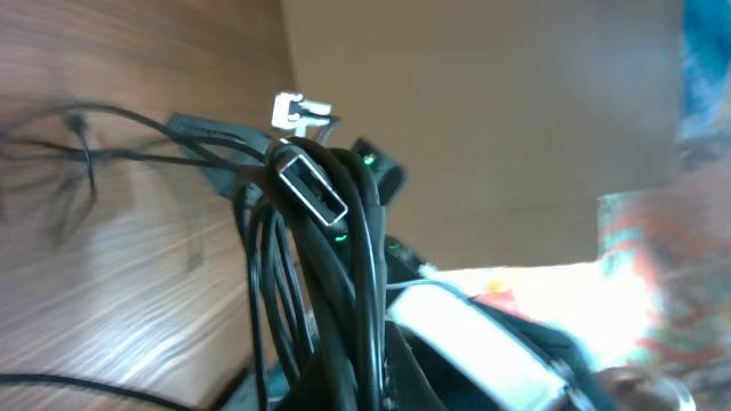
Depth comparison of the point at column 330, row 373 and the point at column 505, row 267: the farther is the point at column 505, row 267.
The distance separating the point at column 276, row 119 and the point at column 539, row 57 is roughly 24.9in.
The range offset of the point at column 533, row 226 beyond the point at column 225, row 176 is 21.4in.
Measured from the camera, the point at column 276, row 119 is 15.1in away.
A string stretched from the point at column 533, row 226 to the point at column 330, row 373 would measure 35.0in.
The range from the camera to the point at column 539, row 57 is 30.2in.
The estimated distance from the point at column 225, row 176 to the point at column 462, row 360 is 11.2in.
